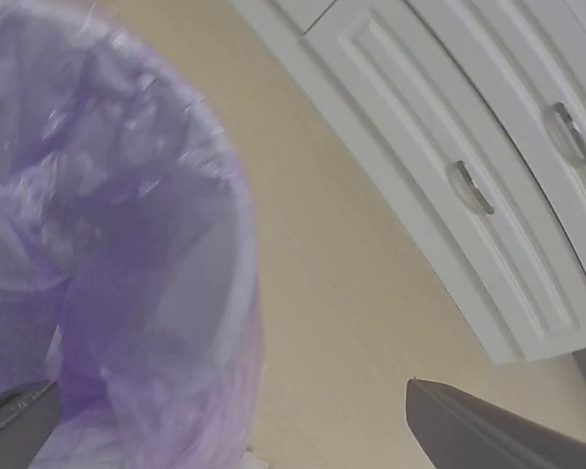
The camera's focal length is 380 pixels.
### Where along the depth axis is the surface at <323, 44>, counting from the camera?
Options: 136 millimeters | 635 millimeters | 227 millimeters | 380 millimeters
635 millimeters

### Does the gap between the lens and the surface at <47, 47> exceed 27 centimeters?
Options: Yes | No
No

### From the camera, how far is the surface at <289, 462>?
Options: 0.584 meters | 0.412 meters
0.412 meters

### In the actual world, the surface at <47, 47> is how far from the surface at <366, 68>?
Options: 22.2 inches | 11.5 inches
22.2 inches

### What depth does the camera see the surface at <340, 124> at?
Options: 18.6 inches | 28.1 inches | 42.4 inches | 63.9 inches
28.1 inches

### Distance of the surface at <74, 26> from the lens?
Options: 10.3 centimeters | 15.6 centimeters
15.6 centimeters

